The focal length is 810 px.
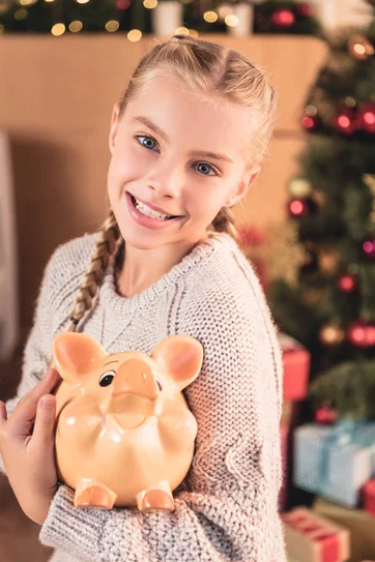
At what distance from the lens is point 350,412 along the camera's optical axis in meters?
2.17

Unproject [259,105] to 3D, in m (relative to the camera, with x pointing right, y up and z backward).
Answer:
(0.09, 0.21, -0.97)

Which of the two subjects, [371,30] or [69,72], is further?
[69,72]

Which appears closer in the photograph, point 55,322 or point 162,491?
point 162,491

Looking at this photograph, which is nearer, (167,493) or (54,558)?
(167,493)

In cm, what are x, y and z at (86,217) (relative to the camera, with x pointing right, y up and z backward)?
(-45, 28, -362)

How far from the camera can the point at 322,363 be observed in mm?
2378

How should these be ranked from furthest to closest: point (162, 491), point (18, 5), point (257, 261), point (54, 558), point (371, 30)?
point (18, 5), point (257, 261), point (371, 30), point (54, 558), point (162, 491)

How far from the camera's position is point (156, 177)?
0.93m

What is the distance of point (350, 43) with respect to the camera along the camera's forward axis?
2.17 meters

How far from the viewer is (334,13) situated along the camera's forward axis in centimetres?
349

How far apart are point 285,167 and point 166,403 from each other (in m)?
2.76

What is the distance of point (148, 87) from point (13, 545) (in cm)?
158

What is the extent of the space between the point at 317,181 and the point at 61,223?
1673 mm

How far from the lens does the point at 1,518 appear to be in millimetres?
2282

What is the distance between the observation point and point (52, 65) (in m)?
3.48

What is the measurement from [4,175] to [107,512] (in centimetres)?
263

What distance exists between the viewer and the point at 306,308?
239 centimetres

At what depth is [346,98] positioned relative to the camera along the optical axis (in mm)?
2181

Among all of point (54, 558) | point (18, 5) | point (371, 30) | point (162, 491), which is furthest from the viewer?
point (18, 5)

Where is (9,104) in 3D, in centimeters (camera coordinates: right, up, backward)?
(-78, 77, -355)

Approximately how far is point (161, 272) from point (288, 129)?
248 centimetres

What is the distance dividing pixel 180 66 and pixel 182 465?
0.45 meters
